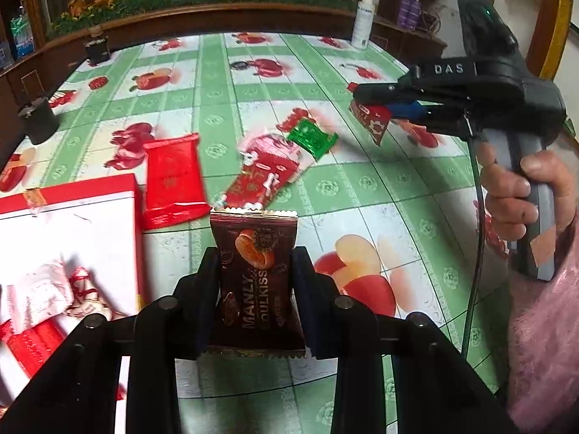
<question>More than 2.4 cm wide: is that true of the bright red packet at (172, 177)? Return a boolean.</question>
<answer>true</answer>
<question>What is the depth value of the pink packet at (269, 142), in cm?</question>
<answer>The pink packet at (269, 142) sits about 24.6 cm away.</answer>
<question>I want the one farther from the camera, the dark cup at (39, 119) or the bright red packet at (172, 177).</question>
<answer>The dark cup sits farther back.</answer>
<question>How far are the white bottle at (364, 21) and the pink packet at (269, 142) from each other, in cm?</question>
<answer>About 53.6 cm, straight-line.</answer>
